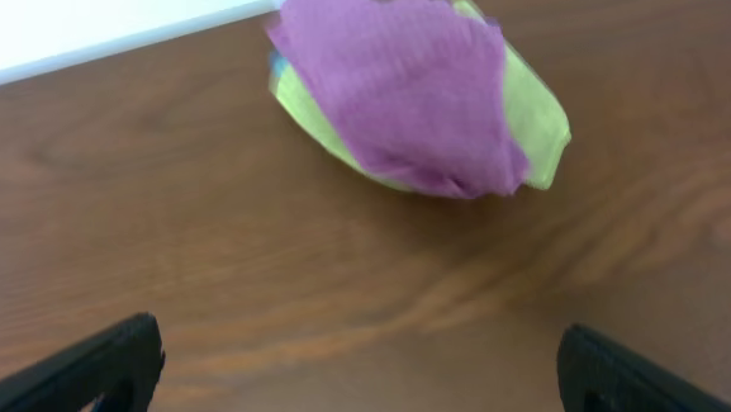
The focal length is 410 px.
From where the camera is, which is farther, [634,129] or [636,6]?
[636,6]

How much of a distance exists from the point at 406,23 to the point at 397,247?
0.538 ft

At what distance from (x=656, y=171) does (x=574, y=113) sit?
0.249 feet

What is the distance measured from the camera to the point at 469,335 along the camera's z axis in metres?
0.284

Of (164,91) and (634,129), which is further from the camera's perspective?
(164,91)

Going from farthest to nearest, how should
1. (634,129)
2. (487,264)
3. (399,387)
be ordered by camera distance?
(634,129), (487,264), (399,387)

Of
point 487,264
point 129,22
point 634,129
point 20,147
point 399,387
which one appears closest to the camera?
point 399,387

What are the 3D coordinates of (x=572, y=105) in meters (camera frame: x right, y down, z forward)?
(0.174, -0.084, 0.347)

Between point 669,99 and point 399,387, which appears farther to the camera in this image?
point 669,99

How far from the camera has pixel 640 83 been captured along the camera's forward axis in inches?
13.79

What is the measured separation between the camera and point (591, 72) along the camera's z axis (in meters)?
0.358

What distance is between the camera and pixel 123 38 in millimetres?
420

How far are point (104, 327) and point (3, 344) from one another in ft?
0.259

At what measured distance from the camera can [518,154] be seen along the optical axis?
0.293 m

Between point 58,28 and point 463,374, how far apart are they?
0.500 meters

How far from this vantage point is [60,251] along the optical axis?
0.329 meters

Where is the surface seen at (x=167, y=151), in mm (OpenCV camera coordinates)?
(-175, -48, 358)

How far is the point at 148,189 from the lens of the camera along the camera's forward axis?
0.345m

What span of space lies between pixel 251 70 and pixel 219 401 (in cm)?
28.3

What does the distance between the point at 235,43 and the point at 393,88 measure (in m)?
0.199

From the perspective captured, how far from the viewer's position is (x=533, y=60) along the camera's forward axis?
0.368m

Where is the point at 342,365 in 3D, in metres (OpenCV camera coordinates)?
(-0.016, 0.109, 0.282)

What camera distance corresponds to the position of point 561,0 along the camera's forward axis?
1.286ft
